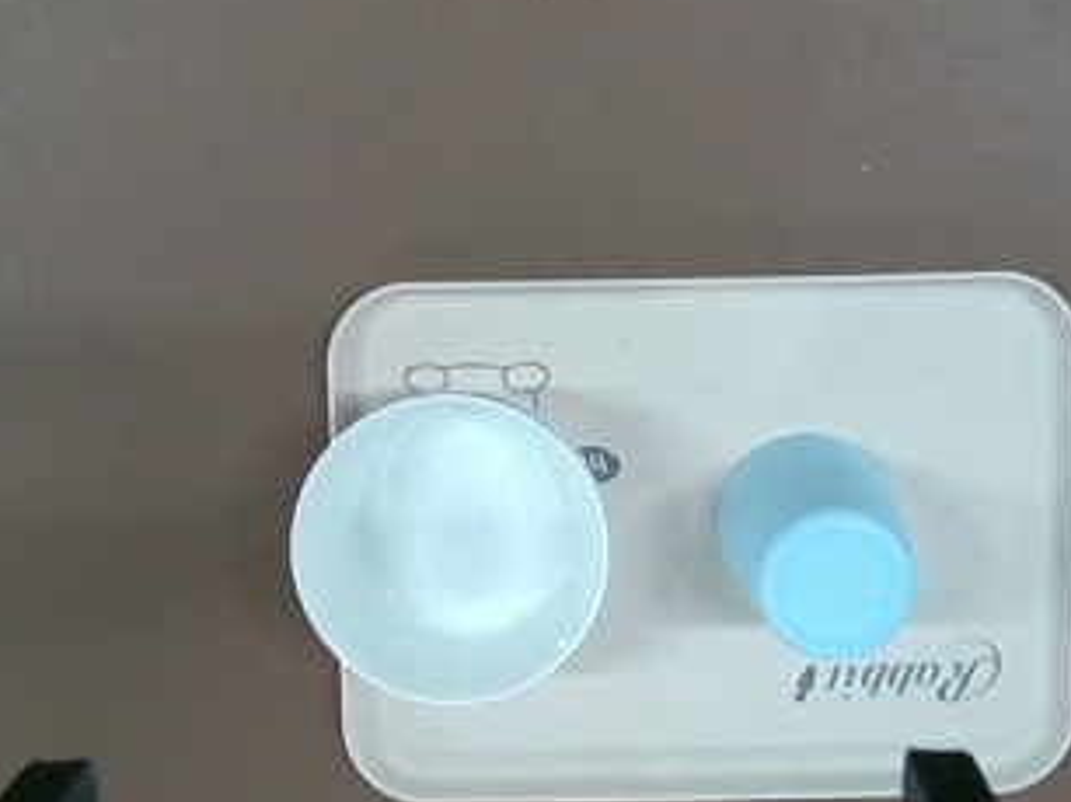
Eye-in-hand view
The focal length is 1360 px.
Input: what is distance of the tray near (x=950, y=374) to the camera
(Unit: cm)
Output: I'd estimate 55.4 centimeters.
Input: check: width of the light blue cup near (x=811, y=531) < 15 centimeters?
Output: Yes.
Input: Compute the depth of the light blue cup near (x=811, y=531) in camera coordinates. (Unit: cm)
Output: 47.6 centimeters.
